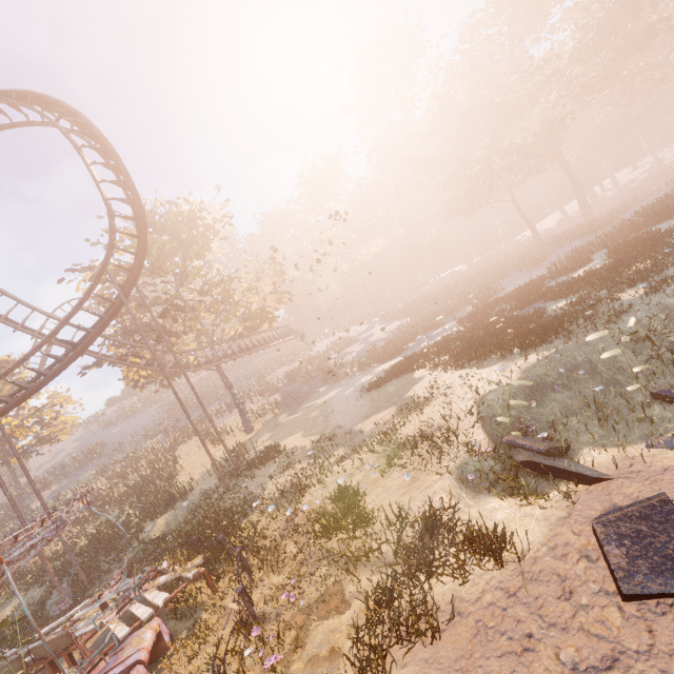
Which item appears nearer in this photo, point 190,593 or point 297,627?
point 297,627

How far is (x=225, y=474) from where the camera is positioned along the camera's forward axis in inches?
722

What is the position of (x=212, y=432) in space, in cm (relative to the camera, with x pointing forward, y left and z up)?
(3169, 1173, -896)

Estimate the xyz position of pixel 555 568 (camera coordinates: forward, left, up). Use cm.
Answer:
(500, -324, -343)

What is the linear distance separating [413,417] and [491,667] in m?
8.39

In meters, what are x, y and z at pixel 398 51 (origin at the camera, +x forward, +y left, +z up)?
(50.84, -9.29, 43.14)

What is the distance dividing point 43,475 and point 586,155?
108m

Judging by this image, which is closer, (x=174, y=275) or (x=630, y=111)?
(x=174, y=275)

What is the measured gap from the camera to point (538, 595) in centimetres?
476

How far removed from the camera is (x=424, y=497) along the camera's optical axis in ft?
26.0

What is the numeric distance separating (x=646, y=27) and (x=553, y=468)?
55.9 meters

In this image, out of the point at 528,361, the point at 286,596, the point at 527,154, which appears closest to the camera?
the point at 286,596

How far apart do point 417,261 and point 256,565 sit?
61562mm

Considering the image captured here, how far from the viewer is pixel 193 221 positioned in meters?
25.8

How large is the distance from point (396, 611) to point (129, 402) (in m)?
80.1

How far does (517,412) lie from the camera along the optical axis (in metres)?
9.21

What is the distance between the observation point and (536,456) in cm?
718

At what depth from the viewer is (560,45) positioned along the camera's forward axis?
203 ft

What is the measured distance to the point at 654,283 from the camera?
1023cm

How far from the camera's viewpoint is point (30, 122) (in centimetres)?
1750

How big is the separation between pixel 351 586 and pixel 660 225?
2665cm

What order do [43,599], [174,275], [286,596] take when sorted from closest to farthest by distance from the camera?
[286,596] → [43,599] → [174,275]
